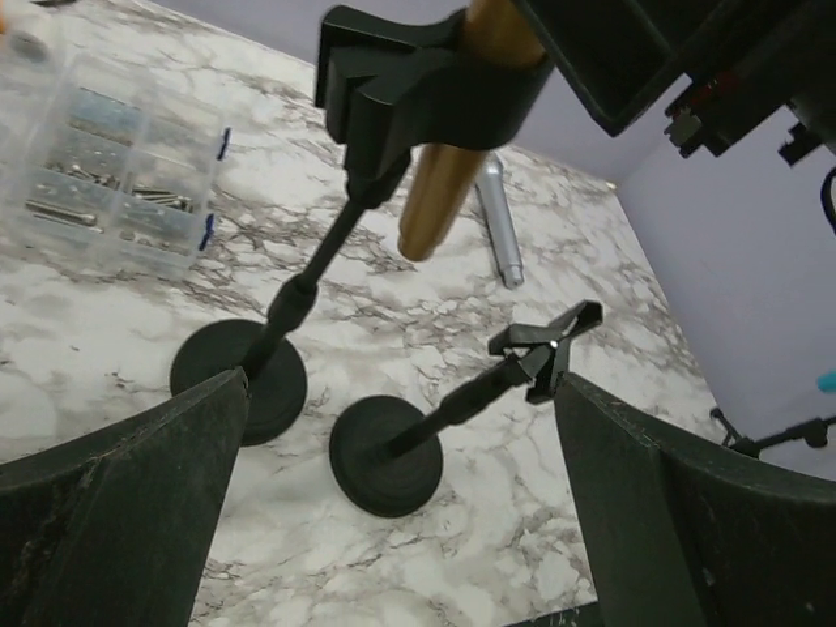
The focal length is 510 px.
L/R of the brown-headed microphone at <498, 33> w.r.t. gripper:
right
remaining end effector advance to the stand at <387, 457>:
11 centimetres
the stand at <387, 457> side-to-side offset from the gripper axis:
2 centimetres to the left
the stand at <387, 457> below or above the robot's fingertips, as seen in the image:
below
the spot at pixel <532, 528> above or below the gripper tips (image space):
below
